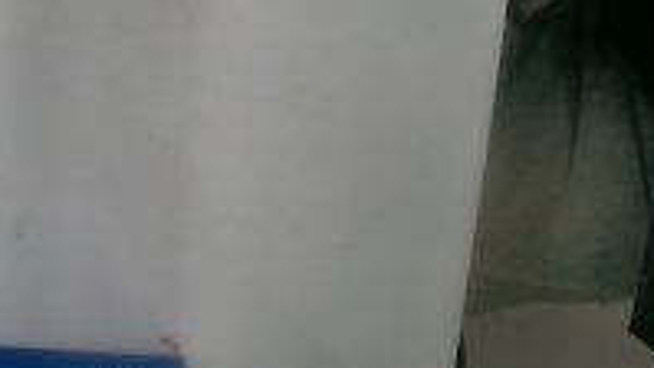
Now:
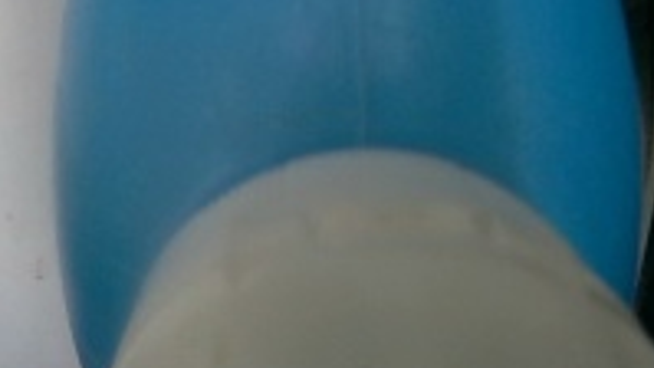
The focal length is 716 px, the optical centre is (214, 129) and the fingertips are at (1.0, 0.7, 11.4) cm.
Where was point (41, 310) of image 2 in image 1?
[20, 269]
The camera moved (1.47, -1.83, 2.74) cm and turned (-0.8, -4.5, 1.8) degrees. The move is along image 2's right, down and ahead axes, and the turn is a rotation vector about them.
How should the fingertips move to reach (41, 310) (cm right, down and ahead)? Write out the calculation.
Match in image 1: (20, 269)
Lens distortion: small
Without the rotation = (20, 269) rotated by (0.8, 4.5, -1.8) degrees = (84, 261)
Disparity in y = 261 − 310 = -49 px
Pixels from centre = 261 − 129 = 132 px
Depth = (focal length × move down − pixels from centre × move ahead) ÷ disparity = (716 × (-1.83) − 132 × 2.74) ÷ (-49) = (-1310.28 − 361.68) ÷ (-49) = -1671.96 ÷ (-49) = 34.1 cm
Right of the camera = (x − centre x) × depth ÷ focal length = (41 − 214) × 34.1 ÷ 716 = -8.2 cm
Down from the camera = (y − centre y) × depth ÷ focal length = (310 − 129) × 34.1 ÷ 716 = 8.6 cm
From the fingertips = (right, down, depth) − fingertips = (-8.2, 8.6, 34.1) − (1.0, 0.7, 11.4) = (-9.2, 7.9, 22.7) cm
Between the fingers? no
